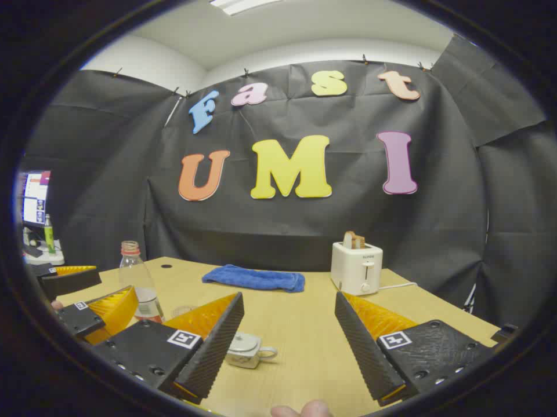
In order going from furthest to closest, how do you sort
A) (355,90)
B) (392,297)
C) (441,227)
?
(355,90)
(441,227)
(392,297)

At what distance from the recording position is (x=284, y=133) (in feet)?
2.71

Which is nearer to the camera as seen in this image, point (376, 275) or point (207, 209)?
point (376, 275)

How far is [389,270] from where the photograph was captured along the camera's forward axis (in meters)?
0.63

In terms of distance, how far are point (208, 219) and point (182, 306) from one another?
55.1 centimetres

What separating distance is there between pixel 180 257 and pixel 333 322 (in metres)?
0.90

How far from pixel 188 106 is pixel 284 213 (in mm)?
1251

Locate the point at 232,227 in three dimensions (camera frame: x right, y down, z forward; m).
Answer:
(-0.208, 0.099, 0.822)

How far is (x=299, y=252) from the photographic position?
736 millimetres

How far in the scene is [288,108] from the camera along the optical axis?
0.84 meters

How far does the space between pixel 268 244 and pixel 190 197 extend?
0.54 metres

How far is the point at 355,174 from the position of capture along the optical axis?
0.68 metres

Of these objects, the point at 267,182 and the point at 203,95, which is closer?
the point at 267,182

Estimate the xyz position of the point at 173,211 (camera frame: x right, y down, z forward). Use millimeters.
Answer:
(-598, 16, 929)

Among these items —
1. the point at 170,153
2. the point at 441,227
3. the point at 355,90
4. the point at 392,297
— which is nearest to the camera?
the point at 392,297

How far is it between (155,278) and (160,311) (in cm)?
44.1

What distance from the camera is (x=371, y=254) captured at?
451 millimetres

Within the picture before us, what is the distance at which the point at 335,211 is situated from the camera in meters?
0.70

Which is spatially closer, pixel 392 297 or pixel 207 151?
pixel 392 297

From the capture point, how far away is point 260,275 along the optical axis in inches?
24.95

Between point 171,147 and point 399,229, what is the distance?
4.714 ft

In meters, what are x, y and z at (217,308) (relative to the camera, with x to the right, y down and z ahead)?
(-0.046, 0.080, 0.110)

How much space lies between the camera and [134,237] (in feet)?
2.98
